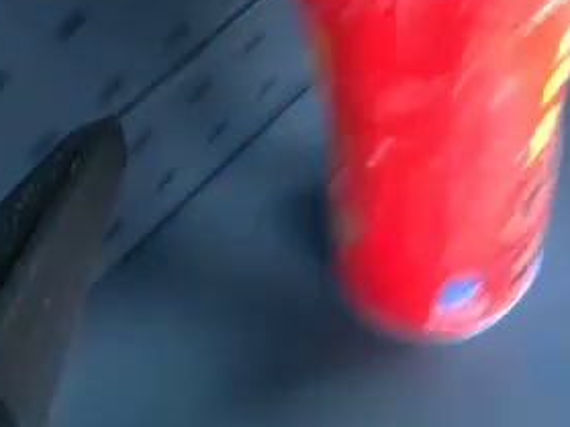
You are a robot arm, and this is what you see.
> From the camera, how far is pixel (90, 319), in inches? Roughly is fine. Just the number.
9
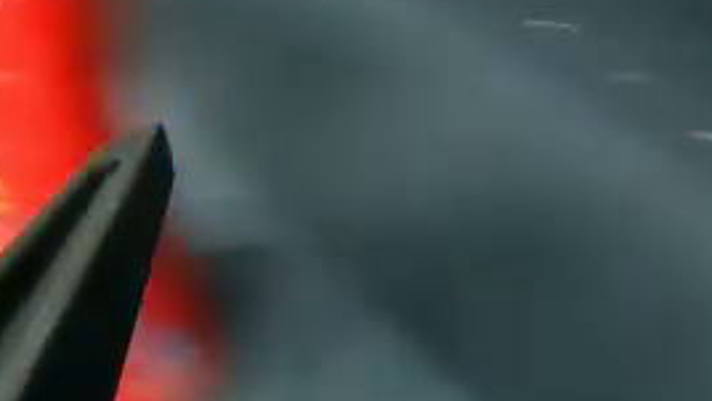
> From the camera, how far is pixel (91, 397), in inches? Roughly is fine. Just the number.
4
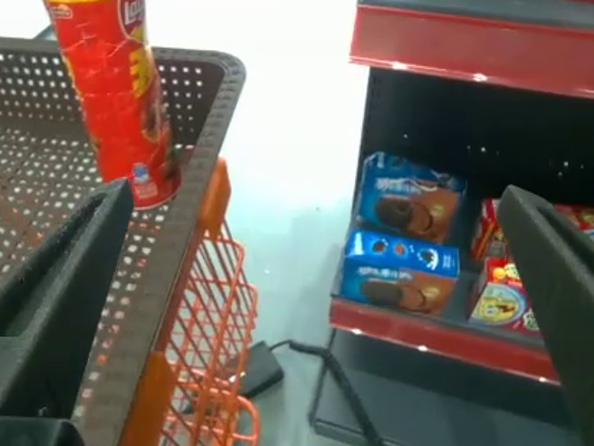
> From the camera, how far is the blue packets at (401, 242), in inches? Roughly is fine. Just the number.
22
